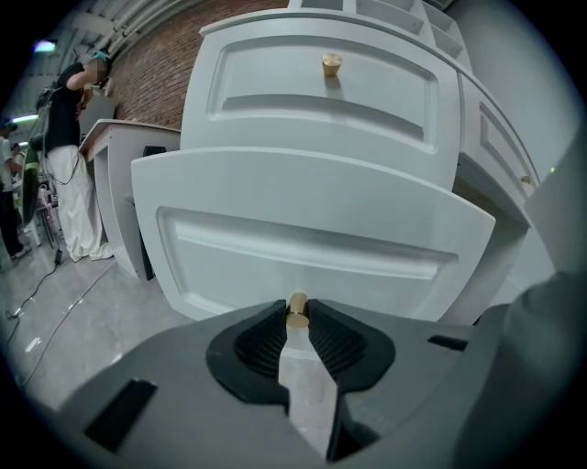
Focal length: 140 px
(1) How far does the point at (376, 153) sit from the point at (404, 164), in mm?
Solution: 39 mm
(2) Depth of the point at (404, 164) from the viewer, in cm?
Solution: 12.6 cm
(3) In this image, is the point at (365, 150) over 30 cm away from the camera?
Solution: no
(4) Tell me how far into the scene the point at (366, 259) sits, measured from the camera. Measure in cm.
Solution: 10.9 cm
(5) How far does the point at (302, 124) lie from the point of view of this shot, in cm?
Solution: 12.5 cm
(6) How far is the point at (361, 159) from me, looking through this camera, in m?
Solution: 0.132 m
